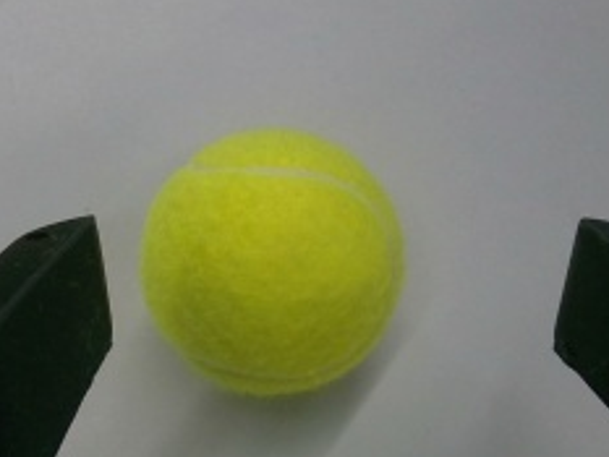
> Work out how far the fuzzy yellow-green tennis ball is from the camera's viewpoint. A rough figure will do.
That's 116 mm.
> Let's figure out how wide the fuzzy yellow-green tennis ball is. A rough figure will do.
It measures about 60 mm.
